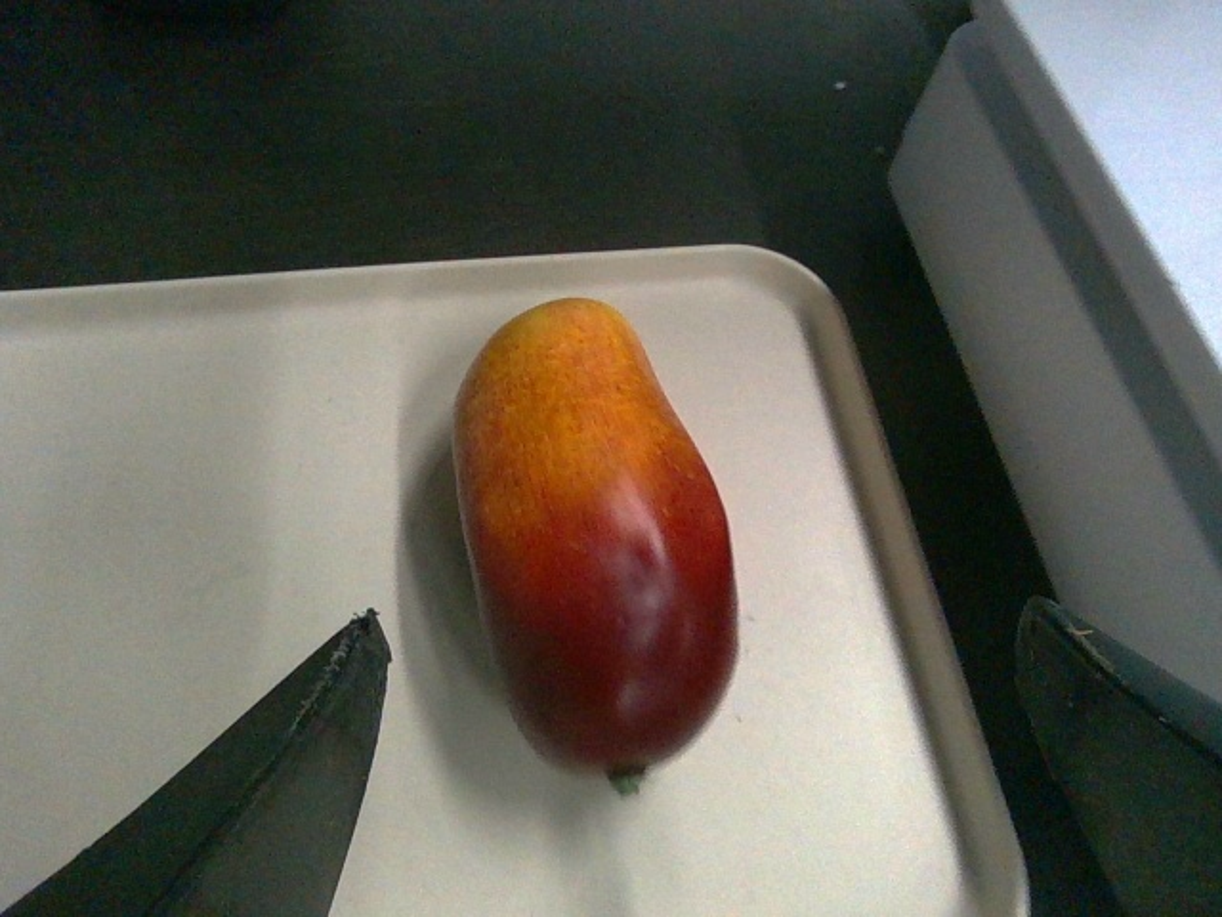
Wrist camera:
Q: How far is the dark red mango from me, looking through this camera (cm)?
A: 15.4 centimetres
Q: What's the dark red mango's width (cm)?
A: 5.6 centimetres
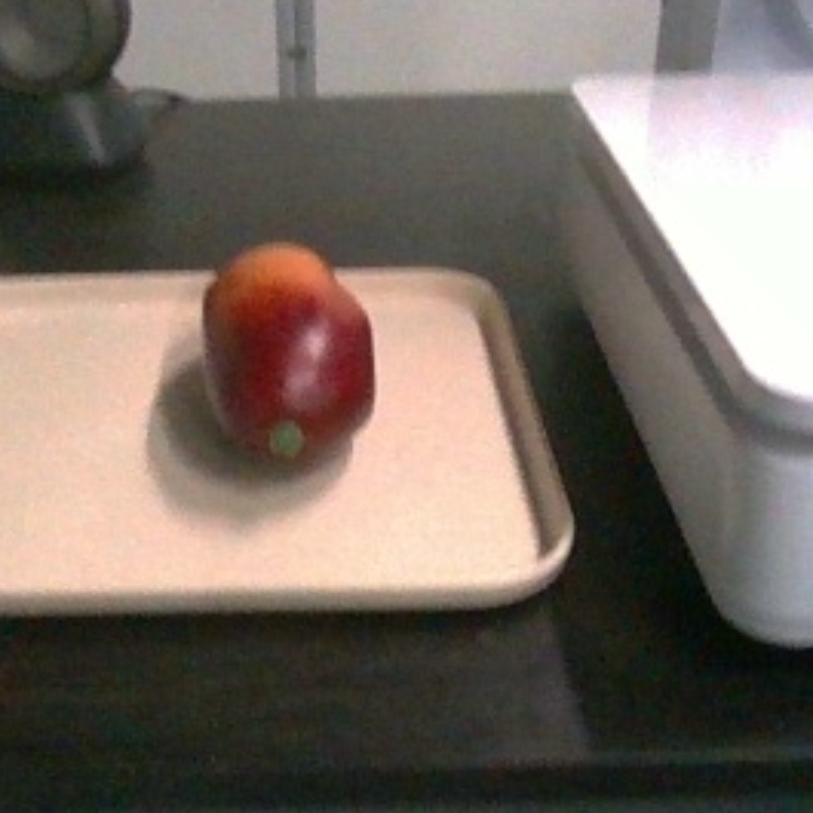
Q: How far is the mango from me, looking through this camera (cm)?
A: 40.2 centimetres
Q: What's the mango's width (cm)?
A: 5.6 centimetres
